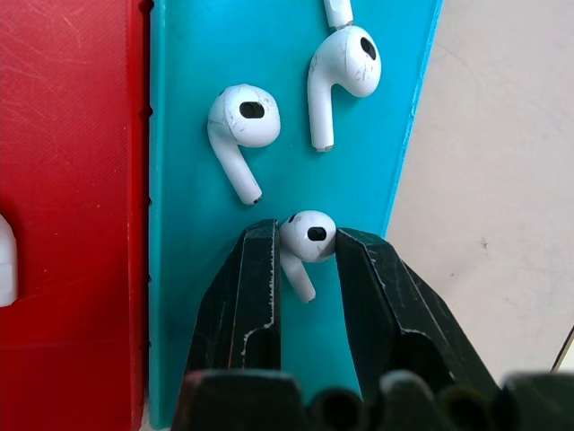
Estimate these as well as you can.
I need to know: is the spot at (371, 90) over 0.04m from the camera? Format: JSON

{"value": true}

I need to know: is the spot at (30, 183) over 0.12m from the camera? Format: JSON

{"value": false}

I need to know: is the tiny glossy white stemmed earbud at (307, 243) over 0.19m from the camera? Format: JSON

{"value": false}

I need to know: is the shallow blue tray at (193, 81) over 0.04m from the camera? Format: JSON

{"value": true}

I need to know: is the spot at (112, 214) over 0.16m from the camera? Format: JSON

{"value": false}

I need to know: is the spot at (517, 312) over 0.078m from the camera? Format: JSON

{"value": true}

